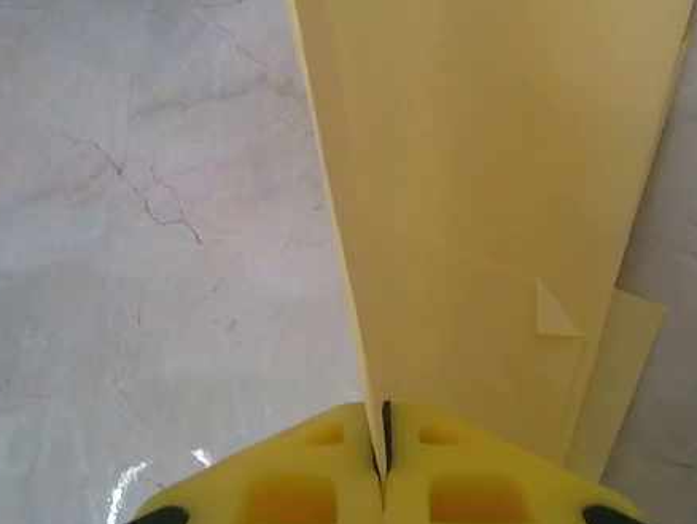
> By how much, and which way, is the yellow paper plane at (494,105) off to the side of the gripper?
For the yellow paper plane at (494,105): 20 mm to the right.
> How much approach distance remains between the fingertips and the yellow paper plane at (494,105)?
43 mm forward.
